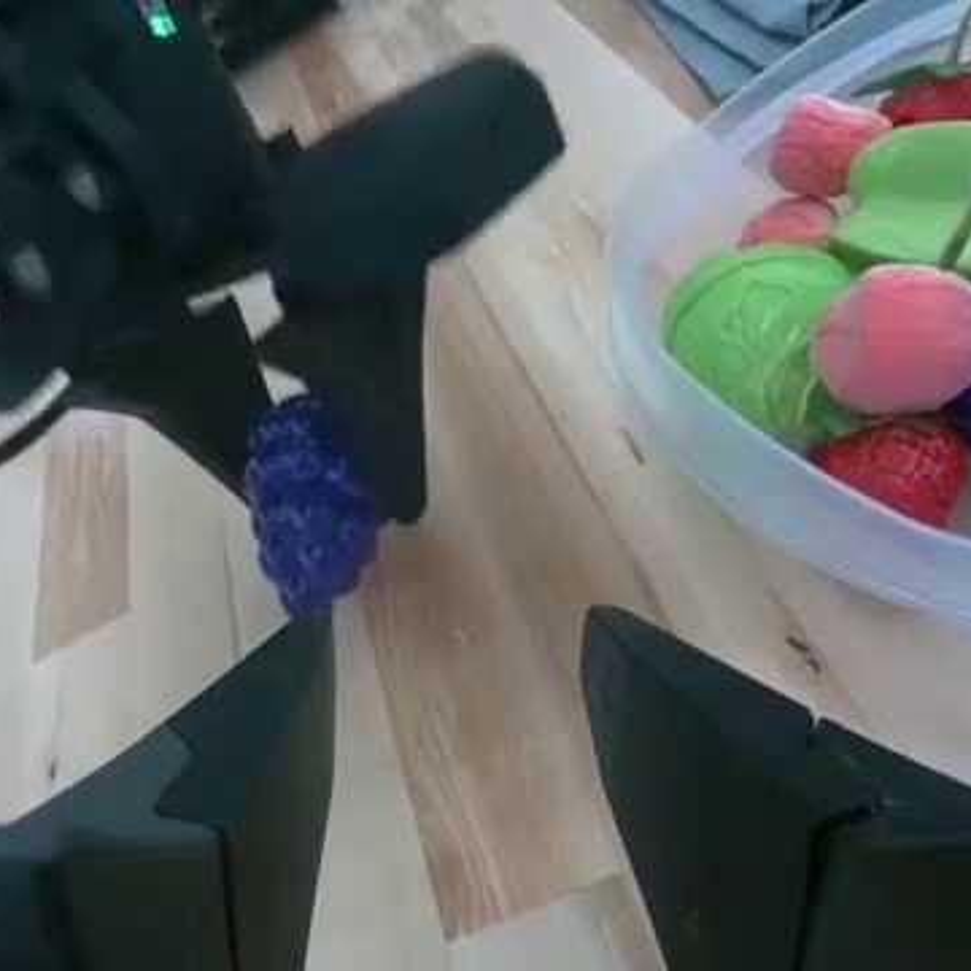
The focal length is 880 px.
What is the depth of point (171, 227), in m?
0.193
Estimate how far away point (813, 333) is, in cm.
18.8
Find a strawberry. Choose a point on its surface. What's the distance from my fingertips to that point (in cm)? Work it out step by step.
Where the fingertips would meet: pixel (462, 640), depth ~ 10.9 cm
Strawberry: pixel (899, 459), depth ~ 18.0 cm
Ahead = object depth - fingertip depth = 18.0 - 10.9 = 7.1 cm
Right of the fingertips ~ 9.8 cm
Down from the fingertips ~ -2.5 cm
Total distance = sqrt(ahead**2 + right**2 + down**2) = sqrt(7.1**2 + 9.8**2 + (-2.5)**2) = 12.4 cm
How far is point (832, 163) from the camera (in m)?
0.223
